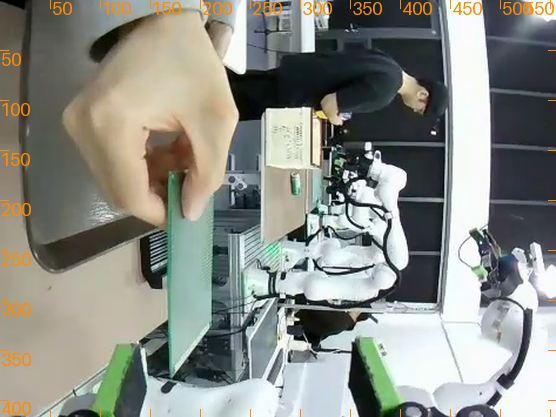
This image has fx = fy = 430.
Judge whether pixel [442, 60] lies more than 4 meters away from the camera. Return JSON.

{"answer": true}

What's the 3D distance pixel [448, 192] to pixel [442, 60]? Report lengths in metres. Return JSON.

{"answer_m": 1.91}

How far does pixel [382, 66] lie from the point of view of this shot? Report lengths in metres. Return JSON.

{"answer_m": 2.08}

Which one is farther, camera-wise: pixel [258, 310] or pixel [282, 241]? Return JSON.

{"answer": "pixel [282, 241]"}

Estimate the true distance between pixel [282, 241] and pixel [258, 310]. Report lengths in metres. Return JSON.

{"answer_m": 0.75}

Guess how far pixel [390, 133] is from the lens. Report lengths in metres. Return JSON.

{"answer_m": 5.89}

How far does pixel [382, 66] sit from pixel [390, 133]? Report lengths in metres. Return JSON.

{"answer_m": 3.97}

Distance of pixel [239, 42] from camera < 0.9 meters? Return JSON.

{"answer": false}

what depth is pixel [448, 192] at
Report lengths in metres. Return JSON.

{"answer_m": 5.74}

